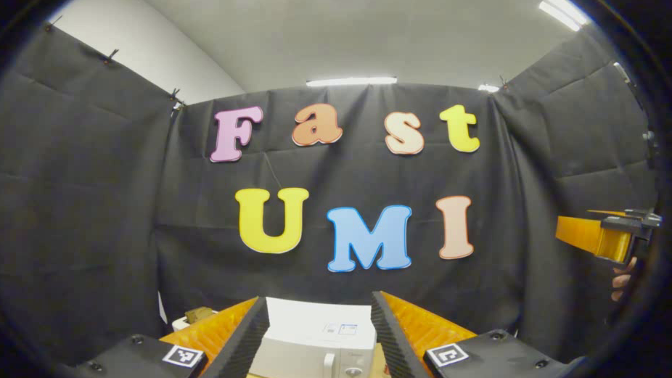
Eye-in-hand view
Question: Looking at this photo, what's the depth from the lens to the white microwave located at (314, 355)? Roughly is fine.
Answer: 18 in.

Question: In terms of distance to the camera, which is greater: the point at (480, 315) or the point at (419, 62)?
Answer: The point at (419, 62).

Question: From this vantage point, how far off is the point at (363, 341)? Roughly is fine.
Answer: 19 in.

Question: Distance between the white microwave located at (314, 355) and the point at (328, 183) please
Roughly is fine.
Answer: 31 in.

